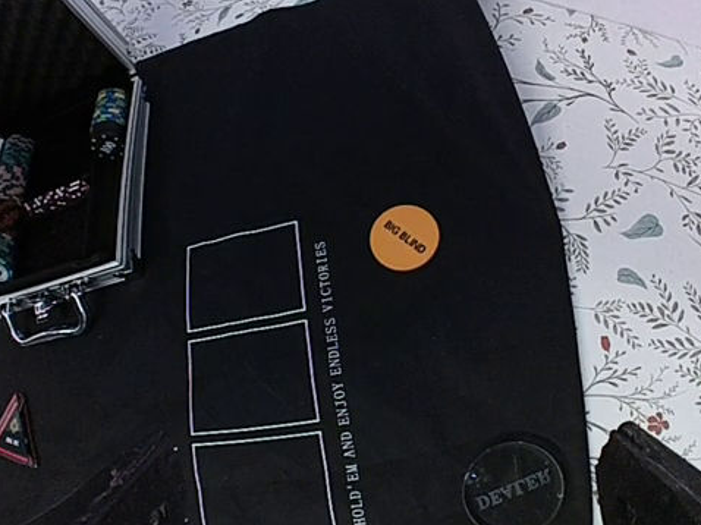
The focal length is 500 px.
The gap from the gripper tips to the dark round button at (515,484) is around 0.211 meters.
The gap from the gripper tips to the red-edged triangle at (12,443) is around 0.428 meters.
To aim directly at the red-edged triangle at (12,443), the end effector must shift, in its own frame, down.
